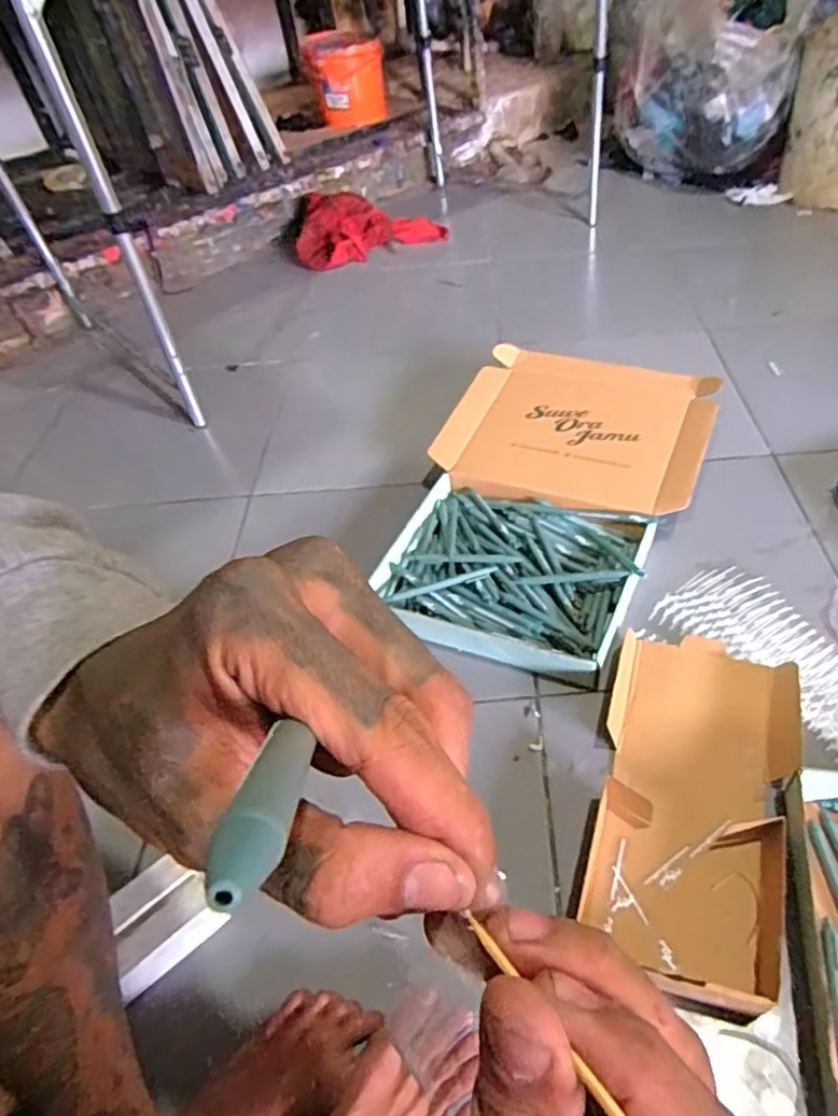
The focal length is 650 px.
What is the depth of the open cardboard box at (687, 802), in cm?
65.4
